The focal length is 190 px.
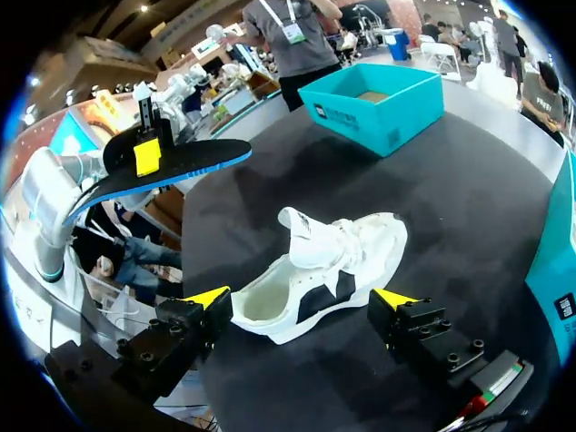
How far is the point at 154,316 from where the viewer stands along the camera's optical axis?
86.2 centimetres

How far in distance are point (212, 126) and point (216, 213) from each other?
106.4 cm

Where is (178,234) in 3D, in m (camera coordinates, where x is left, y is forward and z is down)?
(1.145, 1.757, 0.185)

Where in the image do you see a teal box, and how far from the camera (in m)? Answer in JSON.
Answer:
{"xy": [378, 112], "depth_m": 0.308}

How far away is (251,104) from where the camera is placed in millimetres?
1179

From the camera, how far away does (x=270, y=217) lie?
0.462 m

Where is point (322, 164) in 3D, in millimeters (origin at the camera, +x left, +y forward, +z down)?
(-88, 484, -135)

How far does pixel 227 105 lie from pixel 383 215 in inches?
51.95

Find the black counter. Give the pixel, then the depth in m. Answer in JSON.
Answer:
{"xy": [441, 206], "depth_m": 0.268}

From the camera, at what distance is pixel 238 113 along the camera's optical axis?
46.21 inches

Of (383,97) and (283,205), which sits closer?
(283,205)

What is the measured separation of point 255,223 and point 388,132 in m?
0.382

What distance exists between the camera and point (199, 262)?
1.638ft

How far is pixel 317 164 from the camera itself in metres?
0.493

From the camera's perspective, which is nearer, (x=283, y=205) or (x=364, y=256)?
(x=364, y=256)

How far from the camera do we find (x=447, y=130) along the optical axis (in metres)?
0.342

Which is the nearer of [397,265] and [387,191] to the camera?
[397,265]

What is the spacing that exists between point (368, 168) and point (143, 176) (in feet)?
1.377

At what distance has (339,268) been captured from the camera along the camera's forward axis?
0.711 ft

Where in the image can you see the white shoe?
(316, 271)
